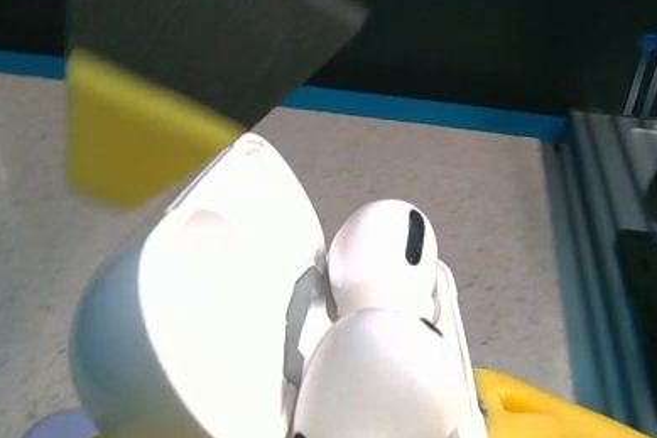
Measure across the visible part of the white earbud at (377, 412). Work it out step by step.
Actual size ~ 1.4 cm
Opposite edges: (301, 387), (449, 436)
Size in the image = sqrt((449 - 301)**2 + (436 - 387)**2) = 156 px
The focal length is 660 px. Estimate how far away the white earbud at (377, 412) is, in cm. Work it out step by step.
Depth = focal length * actual size / size in the image = 660 * 1.4 / 156 = 5.9 cm
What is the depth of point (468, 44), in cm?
70.2
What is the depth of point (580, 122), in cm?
70.5
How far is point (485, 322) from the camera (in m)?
0.462
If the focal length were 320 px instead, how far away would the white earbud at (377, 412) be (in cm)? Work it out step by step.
Depth = focal length * actual size / size in the image = 320 * 1.4 / 156 = 2.9 cm
